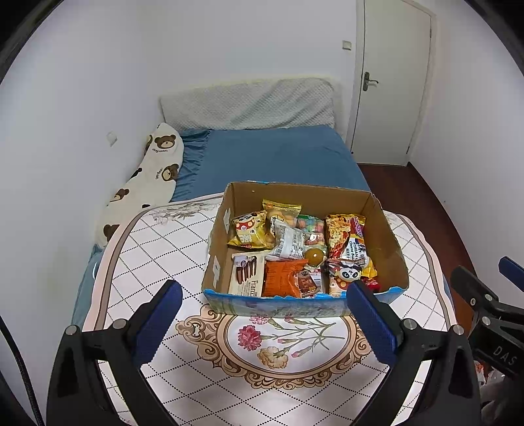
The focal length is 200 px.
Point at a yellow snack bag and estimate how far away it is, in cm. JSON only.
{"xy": [250, 232], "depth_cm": 40.5}
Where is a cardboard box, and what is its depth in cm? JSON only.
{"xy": [242, 197], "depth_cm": 44.5}
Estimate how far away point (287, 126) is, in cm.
155.5
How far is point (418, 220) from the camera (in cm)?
137.4
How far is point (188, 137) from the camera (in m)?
1.509
